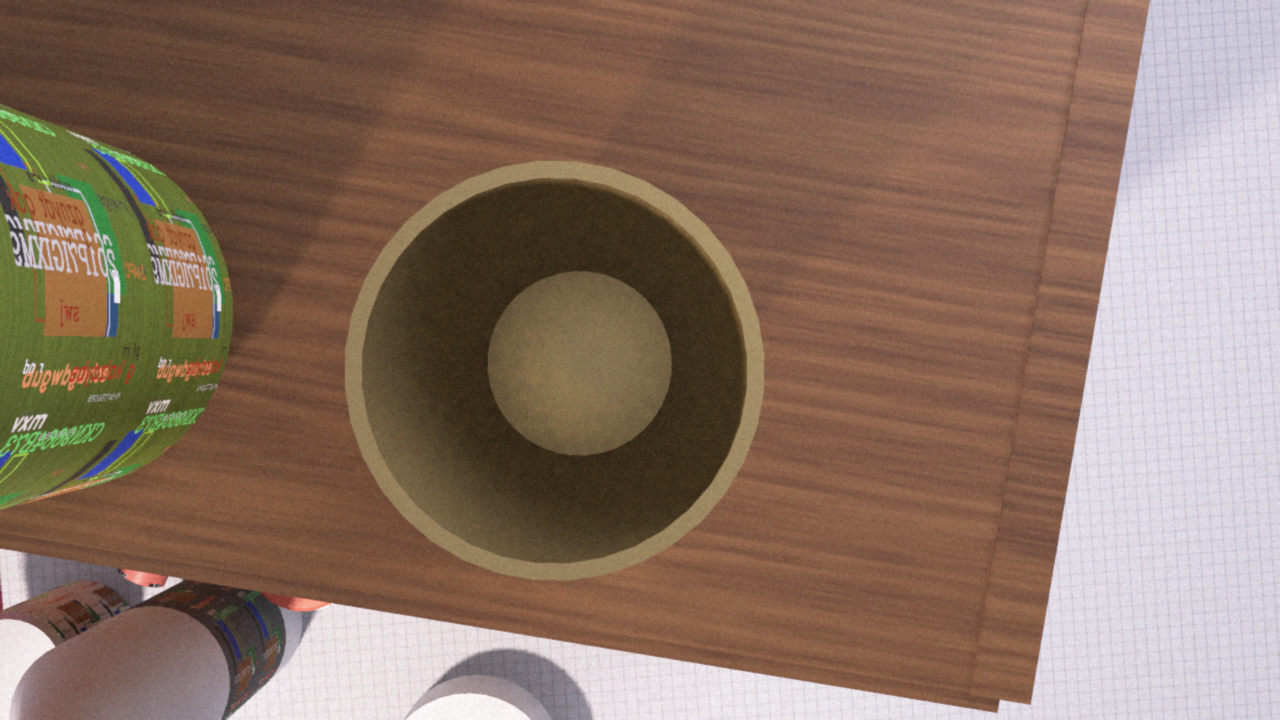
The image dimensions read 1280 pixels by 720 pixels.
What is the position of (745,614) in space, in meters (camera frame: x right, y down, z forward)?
(0.026, 0.064, 0.318)

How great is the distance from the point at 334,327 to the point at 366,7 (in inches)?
3.15

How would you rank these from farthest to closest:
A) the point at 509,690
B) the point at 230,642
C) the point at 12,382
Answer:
1. the point at 509,690
2. the point at 230,642
3. the point at 12,382

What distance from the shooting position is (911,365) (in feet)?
1.042

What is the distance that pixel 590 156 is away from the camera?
31.7 cm

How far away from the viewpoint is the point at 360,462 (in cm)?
31.8

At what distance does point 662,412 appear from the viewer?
307 mm

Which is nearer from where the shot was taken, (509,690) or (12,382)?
(12,382)

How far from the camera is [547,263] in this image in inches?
11.72

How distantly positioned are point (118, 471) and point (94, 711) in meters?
0.373

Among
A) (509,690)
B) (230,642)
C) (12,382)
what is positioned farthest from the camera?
(509,690)

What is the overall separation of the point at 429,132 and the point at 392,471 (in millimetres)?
121

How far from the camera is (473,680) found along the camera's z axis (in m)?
0.866

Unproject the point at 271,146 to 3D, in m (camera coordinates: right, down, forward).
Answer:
(-0.092, -0.053, 0.317)

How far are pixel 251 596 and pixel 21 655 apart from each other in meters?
0.136

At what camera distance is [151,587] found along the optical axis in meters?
0.881

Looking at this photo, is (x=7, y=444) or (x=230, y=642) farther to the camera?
(x=230, y=642)

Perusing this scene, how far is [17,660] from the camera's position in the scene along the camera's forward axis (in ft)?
2.530

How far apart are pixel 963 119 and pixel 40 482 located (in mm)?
225

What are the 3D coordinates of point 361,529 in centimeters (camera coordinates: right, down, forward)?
(-7.0, 4.2, 31.8)

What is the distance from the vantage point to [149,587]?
0.881m

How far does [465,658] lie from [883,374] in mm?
626

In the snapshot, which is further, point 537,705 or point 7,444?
point 537,705
